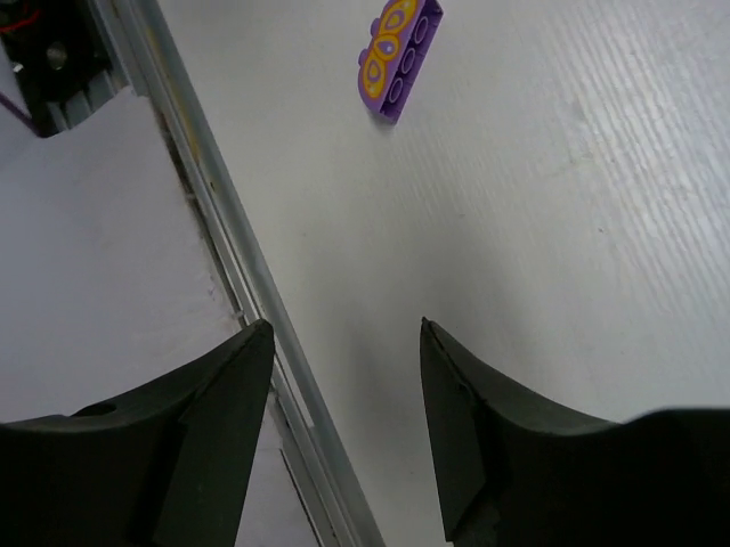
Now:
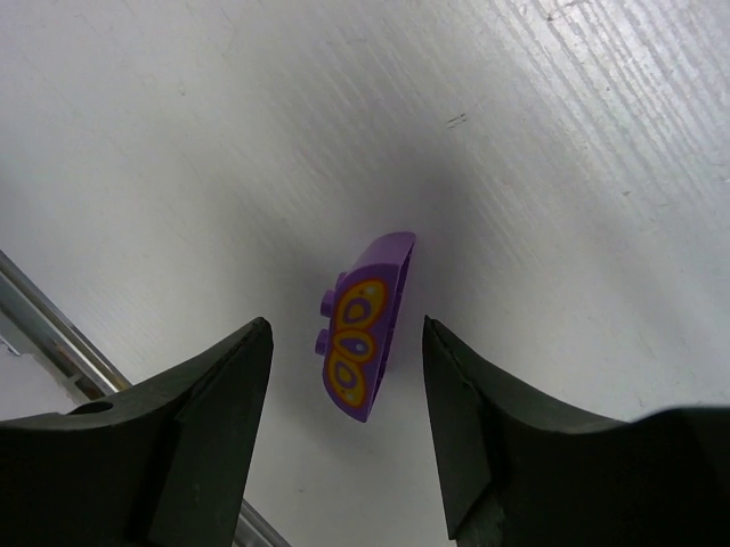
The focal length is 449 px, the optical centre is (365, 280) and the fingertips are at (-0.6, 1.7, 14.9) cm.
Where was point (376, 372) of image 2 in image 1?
[395, 69]
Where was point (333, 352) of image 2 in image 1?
[371, 53]
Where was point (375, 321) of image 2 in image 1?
[404, 28]
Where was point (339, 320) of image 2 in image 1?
[381, 28]
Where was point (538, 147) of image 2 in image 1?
out of view
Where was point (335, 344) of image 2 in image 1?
[374, 46]
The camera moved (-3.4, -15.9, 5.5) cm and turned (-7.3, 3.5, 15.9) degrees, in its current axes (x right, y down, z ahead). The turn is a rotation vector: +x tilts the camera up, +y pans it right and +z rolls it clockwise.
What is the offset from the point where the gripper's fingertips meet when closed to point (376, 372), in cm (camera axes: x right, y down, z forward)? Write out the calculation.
In image 1: (395, 69)
Lens distortion: small
Corrected for the turn = (395, 69) rotated by (7.3, -3.5, -15.9) degrees = (297, -2)
Parallax in y = -2 - 372 = -374 px
Pixels from centre = -2 - 280 = -282 px
Depth = (focal length * move down - pixels from centre * move ahead) / parallax = (449 * (-15.9) - (-282) * 5.5) / (-374) = (-7139.1 - (-1551)) / (-374) = -5588.1 / (-374) = 14.9 cm
Right of the camera = (x - centre x) * depth / focal length = (376 - 365) * 14.9 / 449 = 0.4 cm
Down from the camera = (y - centre y) * depth / focal length = (372 - 280) * 14.9 / 449 = 3.1 cm
Offset = (right, down, depth) - fingertips = (0.4, 3.1, 14.9) - (-0.6, 1.7, 14.9) = (1.0, 1.4, 0.0) cm
If I closed now, would that point be between the fingertips? yes
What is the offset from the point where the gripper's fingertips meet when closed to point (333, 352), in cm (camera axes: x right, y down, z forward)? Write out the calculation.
In image 1: (371, 53)
Lens distortion: small
Corrected for the turn = (371, 53) rotated by (7.3, -3.5, -15.9) degrees = (267, -13)
Parallax in y = -13 - 352 = -365 px
Pixels from centre = -13 - 280 = -293 px
Depth = (focal length * move down - pixels from centre * move ahead) / parallax = (449 * (-15.9) - (-293) * 5.5) / (-365) = (-7139.1 - (-1611.5)) / (-365) = -5527.6 / (-365) = 15.1 cm
Right of the camera = (x - centre x) * depth / focal length = (333 - 365) * 15.1 / 449 = -1.1 cm
Down from the camera = (y - centre y) * depth / focal length = (352 - 280) * 15.1 / 449 = 2.4 cm
Offset = (right, down, depth) - fingertips = (-1.1, 2.4, 15.1) - (-0.6, 1.7, 14.9) = (-0.5, 0.7, 0.2) cm
If I closed now, would that point be between the fingertips? yes
